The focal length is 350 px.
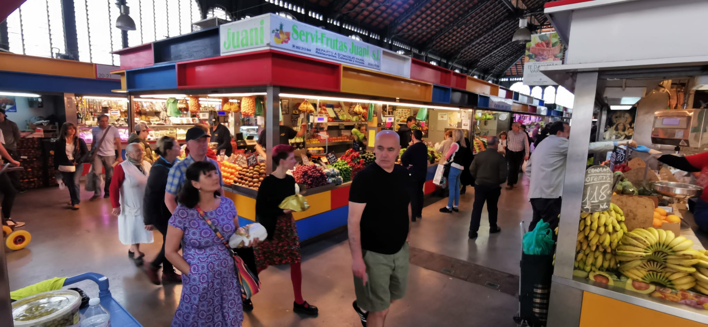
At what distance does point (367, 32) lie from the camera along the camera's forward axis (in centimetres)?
1950

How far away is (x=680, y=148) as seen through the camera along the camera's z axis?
190 inches

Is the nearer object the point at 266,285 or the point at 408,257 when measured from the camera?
the point at 408,257

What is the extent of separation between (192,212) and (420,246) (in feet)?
13.1

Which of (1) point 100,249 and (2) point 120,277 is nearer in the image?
(2) point 120,277

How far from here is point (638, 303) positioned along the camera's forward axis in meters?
2.26

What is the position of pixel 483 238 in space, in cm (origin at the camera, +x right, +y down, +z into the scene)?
(227, 132, 611)

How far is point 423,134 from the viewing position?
493 inches

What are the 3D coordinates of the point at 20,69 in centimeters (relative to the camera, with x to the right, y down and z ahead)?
(-849, -239, 886)

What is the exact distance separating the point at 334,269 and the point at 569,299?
292cm

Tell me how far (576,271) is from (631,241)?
43 cm

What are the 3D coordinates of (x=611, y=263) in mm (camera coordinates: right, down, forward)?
(1914, 739, 2584)

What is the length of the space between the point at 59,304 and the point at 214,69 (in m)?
4.39

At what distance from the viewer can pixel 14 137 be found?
7.50m

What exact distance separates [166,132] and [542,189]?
34.1 feet

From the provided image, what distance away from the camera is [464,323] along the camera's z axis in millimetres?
3609

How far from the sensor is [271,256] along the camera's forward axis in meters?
3.61

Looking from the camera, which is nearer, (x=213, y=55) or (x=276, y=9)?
(x=213, y=55)

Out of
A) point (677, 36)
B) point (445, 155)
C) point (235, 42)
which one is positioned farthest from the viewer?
point (445, 155)

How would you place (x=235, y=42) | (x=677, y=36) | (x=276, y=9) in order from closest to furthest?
1. (x=677, y=36)
2. (x=235, y=42)
3. (x=276, y=9)

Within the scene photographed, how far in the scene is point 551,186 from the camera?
16.0 ft

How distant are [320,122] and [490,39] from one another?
23.3 metres

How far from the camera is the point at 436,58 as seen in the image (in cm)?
2594
